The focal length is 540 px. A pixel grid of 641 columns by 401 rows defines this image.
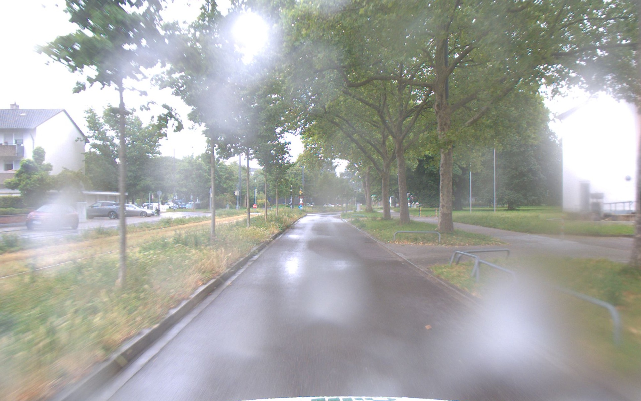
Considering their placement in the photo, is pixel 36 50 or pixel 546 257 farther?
pixel 546 257

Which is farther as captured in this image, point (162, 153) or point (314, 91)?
point (162, 153)

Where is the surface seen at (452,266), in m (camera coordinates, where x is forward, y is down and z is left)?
(12.21, 1.49, -2.88)

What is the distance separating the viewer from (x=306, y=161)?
68818 mm

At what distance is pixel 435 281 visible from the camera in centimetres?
1067

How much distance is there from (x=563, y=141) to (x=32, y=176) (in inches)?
1952

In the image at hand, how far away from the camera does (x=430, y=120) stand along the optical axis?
124ft

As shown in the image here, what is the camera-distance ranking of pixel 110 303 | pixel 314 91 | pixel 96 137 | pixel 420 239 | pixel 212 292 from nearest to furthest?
pixel 110 303 → pixel 212 292 → pixel 420 239 → pixel 314 91 → pixel 96 137

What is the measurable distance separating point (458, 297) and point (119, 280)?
522cm

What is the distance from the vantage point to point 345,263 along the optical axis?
13.8 m

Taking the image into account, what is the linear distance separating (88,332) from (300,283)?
558 cm

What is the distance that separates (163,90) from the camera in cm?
1406

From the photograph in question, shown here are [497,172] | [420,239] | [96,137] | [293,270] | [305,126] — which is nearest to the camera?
[293,270]

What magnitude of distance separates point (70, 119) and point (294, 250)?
56.8 metres

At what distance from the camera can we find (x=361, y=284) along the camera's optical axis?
10.2 m

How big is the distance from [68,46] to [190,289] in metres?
3.72

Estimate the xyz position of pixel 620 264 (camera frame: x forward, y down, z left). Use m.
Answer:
(11.71, 1.39, -6.41)

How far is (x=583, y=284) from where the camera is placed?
917 centimetres

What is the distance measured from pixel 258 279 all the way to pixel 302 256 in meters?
4.69

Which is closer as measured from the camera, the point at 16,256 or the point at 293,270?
the point at 293,270

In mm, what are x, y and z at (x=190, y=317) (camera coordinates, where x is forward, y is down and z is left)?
(7228, 1534, 1818)

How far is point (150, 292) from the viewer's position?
7.59 m

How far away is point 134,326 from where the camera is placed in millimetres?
5989
